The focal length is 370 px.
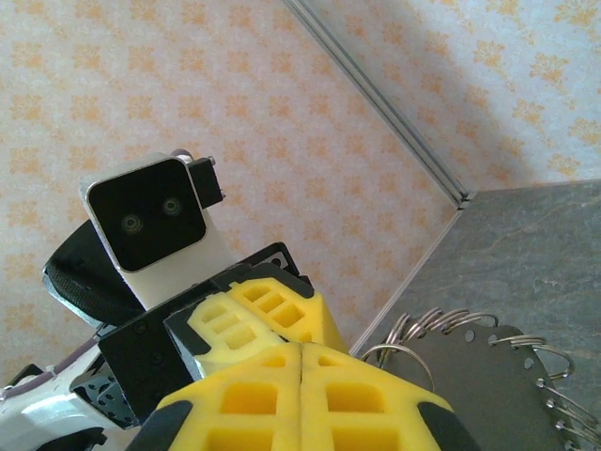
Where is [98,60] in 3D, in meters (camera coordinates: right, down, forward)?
(-0.389, -0.305, 0.686)

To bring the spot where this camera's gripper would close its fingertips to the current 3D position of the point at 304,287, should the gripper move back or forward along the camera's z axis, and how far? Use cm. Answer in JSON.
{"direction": "forward", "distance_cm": 5.2}

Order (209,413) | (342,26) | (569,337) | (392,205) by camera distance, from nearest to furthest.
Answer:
(209,413), (569,337), (342,26), (392,205)

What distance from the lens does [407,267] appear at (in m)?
0.917

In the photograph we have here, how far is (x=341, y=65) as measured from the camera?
0.836 metres

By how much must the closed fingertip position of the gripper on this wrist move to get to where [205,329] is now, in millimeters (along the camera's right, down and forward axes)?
(-36, 3, 39)

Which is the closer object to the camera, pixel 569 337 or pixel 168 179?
pixel 168 179

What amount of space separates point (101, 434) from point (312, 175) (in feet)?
1.951

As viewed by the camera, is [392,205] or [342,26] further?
[392,205]

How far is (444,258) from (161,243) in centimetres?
71.7

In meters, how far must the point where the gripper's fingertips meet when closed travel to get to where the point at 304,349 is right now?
0.010

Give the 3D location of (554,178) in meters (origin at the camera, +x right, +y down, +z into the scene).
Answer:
(0.481, -0.083, 0.699)

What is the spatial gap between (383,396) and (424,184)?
0.915m

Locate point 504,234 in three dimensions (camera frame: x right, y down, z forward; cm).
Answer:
(38.1, 2.3, 69.4)

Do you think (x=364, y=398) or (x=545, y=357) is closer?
(x=364, y=398)

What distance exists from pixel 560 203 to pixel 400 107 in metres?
0.390

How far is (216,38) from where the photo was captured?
2.470 feet

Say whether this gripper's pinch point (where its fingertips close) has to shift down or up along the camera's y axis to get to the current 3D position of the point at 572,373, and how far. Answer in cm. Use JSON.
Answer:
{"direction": "down", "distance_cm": 14.5}

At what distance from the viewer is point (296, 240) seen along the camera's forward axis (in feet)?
2.697

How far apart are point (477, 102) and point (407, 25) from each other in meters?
0.195

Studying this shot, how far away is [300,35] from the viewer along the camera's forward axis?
80.9cm

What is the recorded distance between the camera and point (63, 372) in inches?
12.79

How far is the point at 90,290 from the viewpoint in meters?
0.219

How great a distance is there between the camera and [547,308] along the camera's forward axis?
1.709ft

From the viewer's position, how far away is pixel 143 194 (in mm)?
153

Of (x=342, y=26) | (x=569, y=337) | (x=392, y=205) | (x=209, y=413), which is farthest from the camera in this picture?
(x=392, y=205)

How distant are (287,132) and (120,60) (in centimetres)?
35.3
